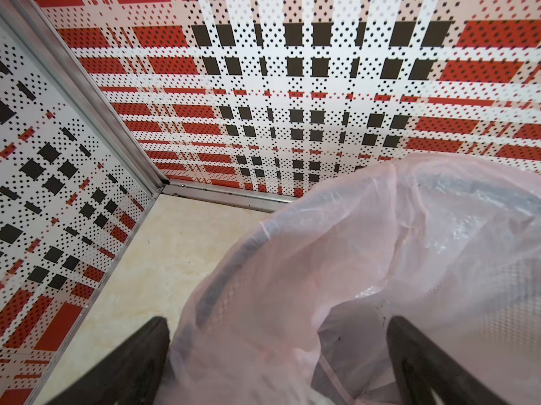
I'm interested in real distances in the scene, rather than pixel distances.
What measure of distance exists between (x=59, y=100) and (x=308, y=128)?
1.253 ft

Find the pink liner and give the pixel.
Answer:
(405,246)

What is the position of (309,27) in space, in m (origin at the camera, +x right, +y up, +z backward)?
(0.041, 0.171, -0.235)

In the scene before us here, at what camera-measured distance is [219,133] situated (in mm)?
387

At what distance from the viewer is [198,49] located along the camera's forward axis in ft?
0.925

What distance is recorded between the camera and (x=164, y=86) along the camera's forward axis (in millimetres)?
335

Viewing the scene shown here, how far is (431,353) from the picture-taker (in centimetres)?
7.0

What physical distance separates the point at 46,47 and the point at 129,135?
0.150 m

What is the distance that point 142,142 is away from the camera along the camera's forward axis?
446 mm

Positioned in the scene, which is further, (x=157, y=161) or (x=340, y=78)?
(x=157, y=161)

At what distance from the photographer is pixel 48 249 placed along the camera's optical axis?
37.5 centimetres

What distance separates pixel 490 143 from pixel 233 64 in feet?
1.133

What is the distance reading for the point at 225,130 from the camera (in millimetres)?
379

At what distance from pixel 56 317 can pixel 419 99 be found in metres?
0.627

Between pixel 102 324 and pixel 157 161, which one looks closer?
pixel 102 324

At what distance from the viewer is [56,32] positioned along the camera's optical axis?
0.310 meters

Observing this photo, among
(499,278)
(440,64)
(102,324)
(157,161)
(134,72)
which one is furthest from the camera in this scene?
(157,161)

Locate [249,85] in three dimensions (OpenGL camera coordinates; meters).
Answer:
(-0.028, 0.147, -0.303)
